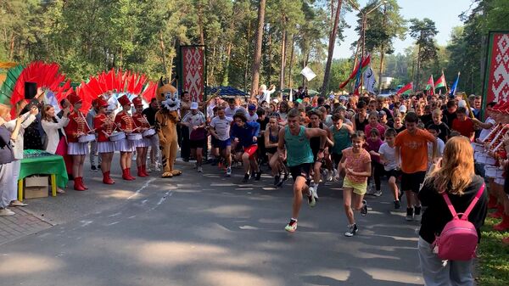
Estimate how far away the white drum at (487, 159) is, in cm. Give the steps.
Endpoints: (476, 159), (496, 160)
Real size ≈ 32.0 cm
Size in the image = √((496 - 476)² + (160 - 159)²) = 20 px
Focal length ≈ 460 px
Distance from the camera = focal length · real size / size in the image = 460 · 32.0 / 20 = 736.0 cm
